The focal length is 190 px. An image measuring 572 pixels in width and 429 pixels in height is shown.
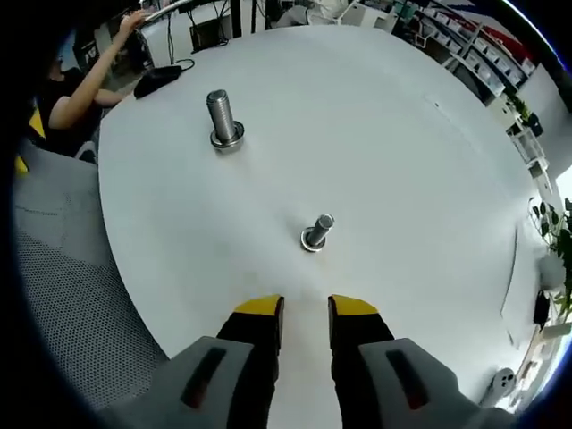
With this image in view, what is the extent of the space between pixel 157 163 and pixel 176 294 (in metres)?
0.16

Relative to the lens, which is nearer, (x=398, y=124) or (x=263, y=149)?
(x=263, y=149)

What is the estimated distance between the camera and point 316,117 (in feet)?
0.71

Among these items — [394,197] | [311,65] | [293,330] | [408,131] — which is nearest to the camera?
[293,330]

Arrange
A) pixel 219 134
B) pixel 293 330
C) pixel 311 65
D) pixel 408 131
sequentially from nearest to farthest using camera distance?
1. pixel 293 330
2. pixel 219 134
3. pixel 408 131
4. pixel 311 65

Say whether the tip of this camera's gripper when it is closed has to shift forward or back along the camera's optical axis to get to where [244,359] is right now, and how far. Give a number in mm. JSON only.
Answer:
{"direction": "back", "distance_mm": 77}

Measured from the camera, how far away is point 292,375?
12.2cm

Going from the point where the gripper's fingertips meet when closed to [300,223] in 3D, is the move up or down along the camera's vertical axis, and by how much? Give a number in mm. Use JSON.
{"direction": "up", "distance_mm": 47}

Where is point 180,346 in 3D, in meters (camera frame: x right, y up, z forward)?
(-0.110, -0.126, 0.120)

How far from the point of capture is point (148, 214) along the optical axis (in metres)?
0.16

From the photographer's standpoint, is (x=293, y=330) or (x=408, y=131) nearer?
(x=293, y=330)

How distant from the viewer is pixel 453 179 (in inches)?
8.23

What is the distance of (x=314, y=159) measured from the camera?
19.3 cm

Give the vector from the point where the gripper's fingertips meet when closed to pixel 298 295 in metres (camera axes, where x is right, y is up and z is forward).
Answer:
(-0.009, -0.013, 0.021)

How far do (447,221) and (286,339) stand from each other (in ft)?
0.75

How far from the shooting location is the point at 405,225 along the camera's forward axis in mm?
177

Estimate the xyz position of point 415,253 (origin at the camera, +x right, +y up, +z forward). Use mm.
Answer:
(125, -41, 167)

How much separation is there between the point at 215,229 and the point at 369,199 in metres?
0.15

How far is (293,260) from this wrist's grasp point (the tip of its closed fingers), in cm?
3.7

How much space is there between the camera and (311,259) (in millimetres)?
159

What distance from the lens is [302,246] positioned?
16.2 cm

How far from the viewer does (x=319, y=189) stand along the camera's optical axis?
0.18 metres

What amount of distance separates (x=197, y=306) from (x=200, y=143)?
0.581 ft

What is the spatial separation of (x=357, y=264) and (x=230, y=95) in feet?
0.90

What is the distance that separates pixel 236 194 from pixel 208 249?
0.193 feet

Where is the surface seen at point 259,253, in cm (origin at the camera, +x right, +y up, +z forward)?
(-3.2, -3.4, 15.8)

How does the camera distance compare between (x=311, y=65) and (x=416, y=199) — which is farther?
(x=311, y=65)
